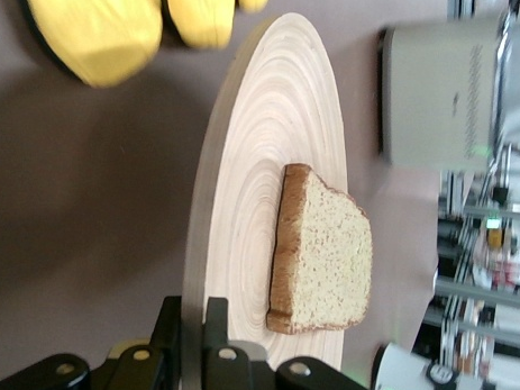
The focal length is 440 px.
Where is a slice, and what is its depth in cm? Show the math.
Position in the image: (324, 242)
Endpoints: (316, 328), (330, 187)
Apparent size = sqrt((330 - 316)^2 + (328 - 187)^2) = 142 px
True size: about 9.8 cm
Distance from the camera = focal length * true size / apparent size = 440 * 9.8 / 142 = 30.4 cm
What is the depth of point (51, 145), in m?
0.237
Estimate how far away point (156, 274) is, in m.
0.316
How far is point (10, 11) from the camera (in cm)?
21.2
